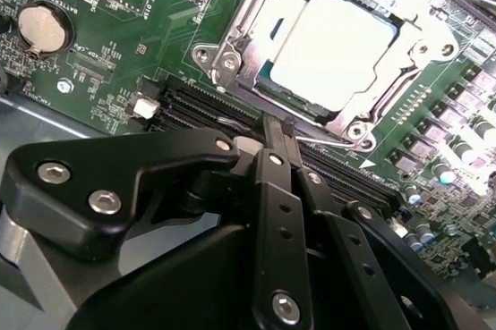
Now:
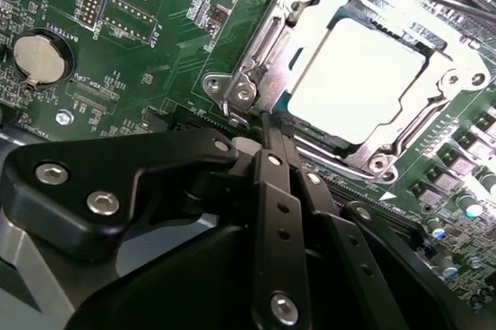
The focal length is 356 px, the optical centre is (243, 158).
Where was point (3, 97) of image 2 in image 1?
[8, 66]
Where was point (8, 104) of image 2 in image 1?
[13, 73]
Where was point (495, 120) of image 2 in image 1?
[464, 89]
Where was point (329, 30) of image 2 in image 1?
[306, 2]
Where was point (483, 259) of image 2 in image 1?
[459, 227]
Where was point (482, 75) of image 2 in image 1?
[451, 46]
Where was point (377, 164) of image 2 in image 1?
[355, 131]
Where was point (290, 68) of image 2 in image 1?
[272, 38]
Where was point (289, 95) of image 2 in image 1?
[271, 63]
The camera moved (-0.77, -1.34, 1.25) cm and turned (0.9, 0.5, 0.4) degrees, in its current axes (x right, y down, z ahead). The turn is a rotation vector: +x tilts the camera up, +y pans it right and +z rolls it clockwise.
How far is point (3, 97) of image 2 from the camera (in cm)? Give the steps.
Same point in image 1: (8, 66)
Lens distortion: small
Corrected for the turn = (8, 66) rotated by (-0.9, -0.5, -0.4) degrees = (4, 73)
Shift in y = 73 - 97 = -24 px
Pixels from centre = 73 - 158 = -85 px
Depth = (focal length * move down - pixels from centre * move ahead) / shift = (356 * (-1.34) - (-85) * 1.25) / (-24) = (-477.04 - (-106.25)) / (-24) = -370.79 / (-24) = 15.4 cm
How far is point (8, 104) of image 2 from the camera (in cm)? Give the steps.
Same point in image 1: (13, 73)
Lens distortion: small
Corrected for the turn = (13, 73) rotated by (-0.9, -0.5, -0.4) degrees = (9, 80)
Shift in y = 80 - 104 = -24 px
Pixels from centre = 80 - 158 = -78 px
Depth = (focal length * move down - pixels from centre * move ahead) / shift = (356 * (-1.34) - (-78) * 1.25) / (-24) = (-477.04 - (-97.5)) / (-24) = -379.54 / (-24) = 15.8 cm
